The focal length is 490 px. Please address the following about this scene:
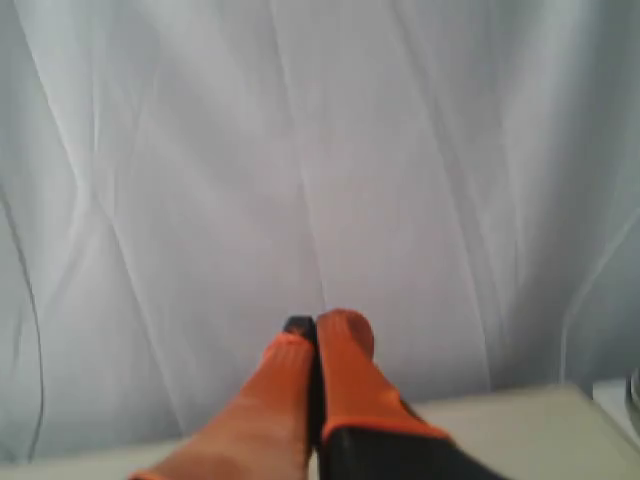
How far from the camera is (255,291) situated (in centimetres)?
65.0

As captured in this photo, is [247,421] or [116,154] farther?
[116,154]

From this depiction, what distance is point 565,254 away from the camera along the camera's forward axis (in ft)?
2.179

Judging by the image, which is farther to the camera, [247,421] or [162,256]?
[162,256]

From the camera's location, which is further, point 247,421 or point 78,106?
point 78,106

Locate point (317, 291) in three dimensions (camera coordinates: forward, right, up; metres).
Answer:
(0.658, -0.002, -0.096)

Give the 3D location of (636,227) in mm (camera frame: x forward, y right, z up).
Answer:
(655, 418, -10)

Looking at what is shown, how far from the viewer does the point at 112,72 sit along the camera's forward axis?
0.544 meters

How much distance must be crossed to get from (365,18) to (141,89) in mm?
262

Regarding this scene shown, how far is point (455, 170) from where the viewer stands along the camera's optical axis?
61.5 centimetres

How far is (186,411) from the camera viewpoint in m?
0.700

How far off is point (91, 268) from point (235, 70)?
0.305 m

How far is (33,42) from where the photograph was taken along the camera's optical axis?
1.737 ft

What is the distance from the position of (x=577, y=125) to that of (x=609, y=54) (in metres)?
0.086

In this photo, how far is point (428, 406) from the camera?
64.3 cm

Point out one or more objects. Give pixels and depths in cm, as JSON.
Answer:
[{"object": "white curtain", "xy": [301, 149], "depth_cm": 58.9}]

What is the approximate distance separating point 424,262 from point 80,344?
46.6cm

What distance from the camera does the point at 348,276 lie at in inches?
25.71
